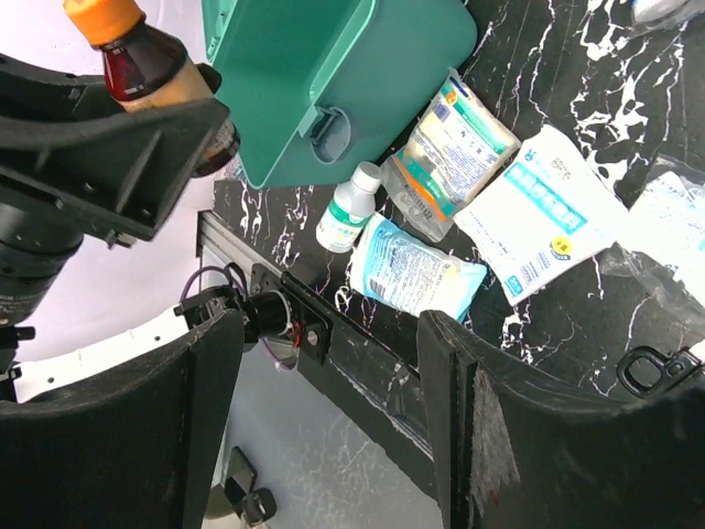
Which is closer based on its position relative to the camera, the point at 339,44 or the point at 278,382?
the point at 339,44

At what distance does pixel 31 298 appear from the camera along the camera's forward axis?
0.27 m

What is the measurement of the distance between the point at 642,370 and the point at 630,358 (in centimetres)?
1.1

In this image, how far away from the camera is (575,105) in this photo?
0.30m

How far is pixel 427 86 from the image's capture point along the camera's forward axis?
36.4 cm

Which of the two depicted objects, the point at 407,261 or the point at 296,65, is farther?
the point at 296,65

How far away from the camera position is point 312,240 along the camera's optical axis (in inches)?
22.22

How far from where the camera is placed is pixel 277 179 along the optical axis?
15.64 inches

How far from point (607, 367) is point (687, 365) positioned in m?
0.05

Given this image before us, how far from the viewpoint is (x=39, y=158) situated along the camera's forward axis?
0.646 feet

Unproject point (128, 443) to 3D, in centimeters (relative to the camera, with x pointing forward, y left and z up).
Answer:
(6.9, 3.6, -2.8)

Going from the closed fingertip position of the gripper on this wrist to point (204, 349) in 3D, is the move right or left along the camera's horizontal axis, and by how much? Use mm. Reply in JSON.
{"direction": "left", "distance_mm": 28}

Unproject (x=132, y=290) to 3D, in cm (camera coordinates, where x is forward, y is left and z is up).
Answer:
(79.2, 40.5, -4.0)

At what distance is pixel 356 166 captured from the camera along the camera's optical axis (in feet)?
1.44

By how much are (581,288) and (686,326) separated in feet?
0.22

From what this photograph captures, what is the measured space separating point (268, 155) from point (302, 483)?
1.665 ft

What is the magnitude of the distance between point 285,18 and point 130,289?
0.57 meters

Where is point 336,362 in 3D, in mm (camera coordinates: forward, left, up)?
(562, 22, -121)

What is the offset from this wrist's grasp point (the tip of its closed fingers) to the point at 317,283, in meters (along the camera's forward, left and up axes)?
(0.416, 0.038, -0.003)

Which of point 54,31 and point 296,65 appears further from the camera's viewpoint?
point 54,31

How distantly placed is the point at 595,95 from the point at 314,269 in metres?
0.37

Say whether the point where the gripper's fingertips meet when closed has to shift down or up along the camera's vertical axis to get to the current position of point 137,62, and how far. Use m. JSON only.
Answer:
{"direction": "up", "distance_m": 0.114}

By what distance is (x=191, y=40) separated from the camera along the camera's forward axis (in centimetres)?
67.1

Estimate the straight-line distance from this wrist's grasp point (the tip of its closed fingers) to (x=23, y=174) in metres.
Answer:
0.16

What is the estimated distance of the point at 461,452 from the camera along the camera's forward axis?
9.8cm

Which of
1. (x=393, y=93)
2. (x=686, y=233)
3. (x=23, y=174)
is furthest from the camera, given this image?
(x=393, y=93)

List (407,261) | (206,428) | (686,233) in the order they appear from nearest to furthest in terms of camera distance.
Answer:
(206,428), (686,233), (407,261)
